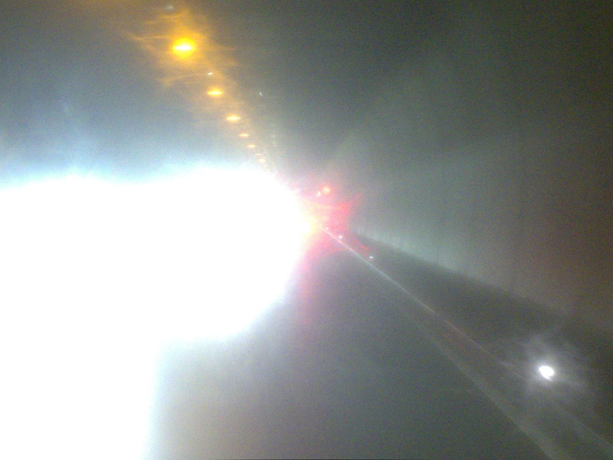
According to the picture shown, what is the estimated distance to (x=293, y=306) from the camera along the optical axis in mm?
30972

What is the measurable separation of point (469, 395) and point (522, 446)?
66.6 inches

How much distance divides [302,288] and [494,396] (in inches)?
813

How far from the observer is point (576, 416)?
8636mm

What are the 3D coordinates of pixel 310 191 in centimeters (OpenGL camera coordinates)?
(8, 90, -3089)

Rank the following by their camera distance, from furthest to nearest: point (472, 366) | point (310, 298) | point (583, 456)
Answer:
point (310, 298) → point (472, 366) → point (583, 456)

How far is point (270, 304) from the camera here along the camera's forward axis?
30.7m

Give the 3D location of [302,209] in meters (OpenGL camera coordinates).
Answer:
(-0.10, 0.47, -31.04)

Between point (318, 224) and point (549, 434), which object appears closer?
point (549, 434)

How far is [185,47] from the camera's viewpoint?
28798 mm

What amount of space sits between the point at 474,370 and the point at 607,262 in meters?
3.13

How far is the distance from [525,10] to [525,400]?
859 cm

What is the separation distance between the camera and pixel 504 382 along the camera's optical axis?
10.8 meters

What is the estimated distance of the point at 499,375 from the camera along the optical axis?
38.3 ft

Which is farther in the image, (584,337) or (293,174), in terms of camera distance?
(293,174)

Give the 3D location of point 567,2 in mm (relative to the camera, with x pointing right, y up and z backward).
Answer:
(3037, 2626, -15215)

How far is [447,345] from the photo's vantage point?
14.3 m

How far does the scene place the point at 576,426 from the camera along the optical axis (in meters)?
9.01

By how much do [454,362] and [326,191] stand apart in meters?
18.4

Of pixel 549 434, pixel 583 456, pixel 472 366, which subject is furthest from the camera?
pixel 472 366

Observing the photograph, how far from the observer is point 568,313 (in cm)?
1564

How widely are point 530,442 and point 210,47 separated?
2104 cm

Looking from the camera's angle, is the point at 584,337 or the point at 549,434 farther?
the point at 584,337
